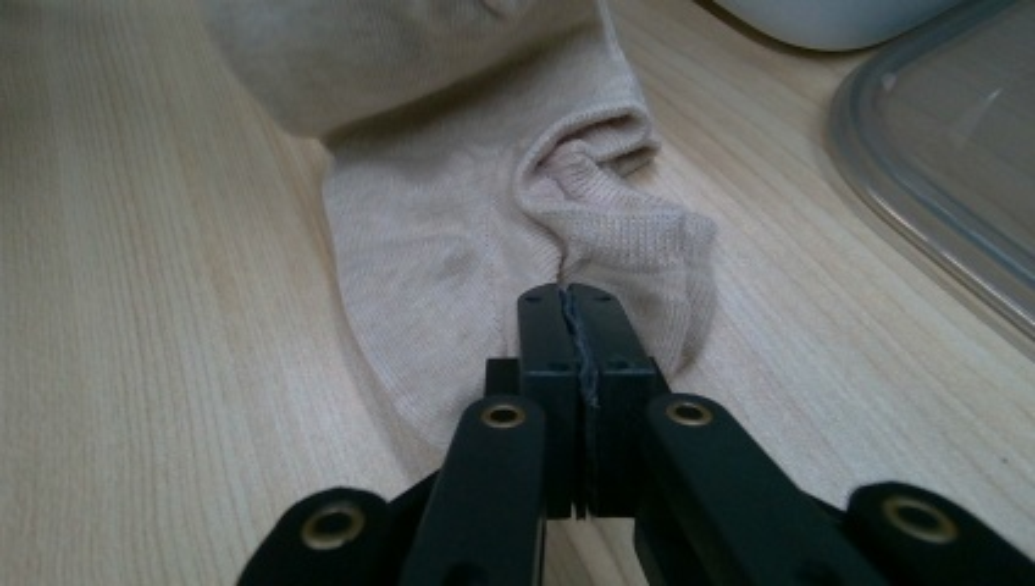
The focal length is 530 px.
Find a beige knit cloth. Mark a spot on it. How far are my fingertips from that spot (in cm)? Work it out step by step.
Where the fingertips would meet: pixel (558, 323), depth ≈ 11.2 cm
Beige knit cloth: pixel (469, 101), depth ≈ 13.4 cm
Ahead = object depth - fingertip depth = 13.4 - 11.2 = 2.2 cm
Right of the fingertips ≈ -2.1 cm
Down from the fingertips ≈ -5.5 cm
Straight-line distance = √(ahead² + right² + down²) = √(2.2² + (-2.1)² + (-5.5)²) = 6.3 cm
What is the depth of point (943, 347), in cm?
11.0
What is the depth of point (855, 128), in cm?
13.4
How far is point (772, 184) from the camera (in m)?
0.134
